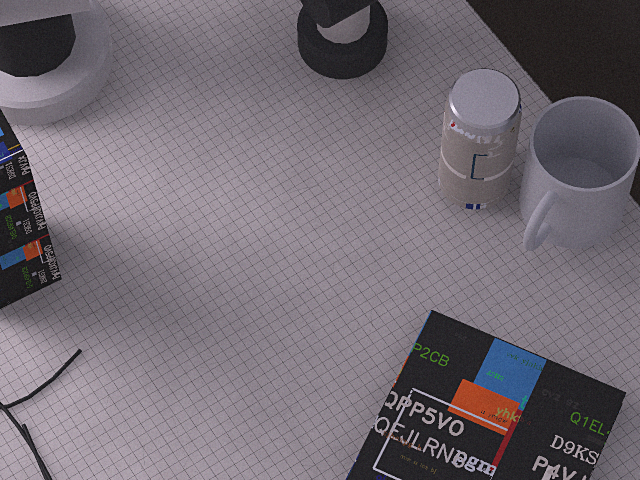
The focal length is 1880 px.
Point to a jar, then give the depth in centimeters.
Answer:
(479, 138), 147.4 centimeters

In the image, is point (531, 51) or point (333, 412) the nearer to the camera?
point (333, 412)

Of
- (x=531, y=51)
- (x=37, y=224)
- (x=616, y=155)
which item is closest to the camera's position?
(x=37, y=224)

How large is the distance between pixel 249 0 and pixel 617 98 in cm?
40.3

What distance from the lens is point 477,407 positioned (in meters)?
1.467

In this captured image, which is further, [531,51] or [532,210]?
[531,51]

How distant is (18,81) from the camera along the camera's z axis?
5.241 ft

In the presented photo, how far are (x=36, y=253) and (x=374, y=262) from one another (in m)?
0.277

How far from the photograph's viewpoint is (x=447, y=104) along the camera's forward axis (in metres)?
1.490

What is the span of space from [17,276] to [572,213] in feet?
1.467

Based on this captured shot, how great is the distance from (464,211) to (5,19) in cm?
40.8

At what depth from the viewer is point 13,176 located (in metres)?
1.384

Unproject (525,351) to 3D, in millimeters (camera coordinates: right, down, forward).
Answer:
(163, 88, 1489)

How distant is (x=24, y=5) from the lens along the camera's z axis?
1.491 metres

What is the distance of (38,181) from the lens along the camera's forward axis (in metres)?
1.592

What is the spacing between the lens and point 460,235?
156.5cm

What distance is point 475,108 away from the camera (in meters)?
1.467

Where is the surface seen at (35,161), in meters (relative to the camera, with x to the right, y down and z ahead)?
(-0.242, -0.067, 1.601)
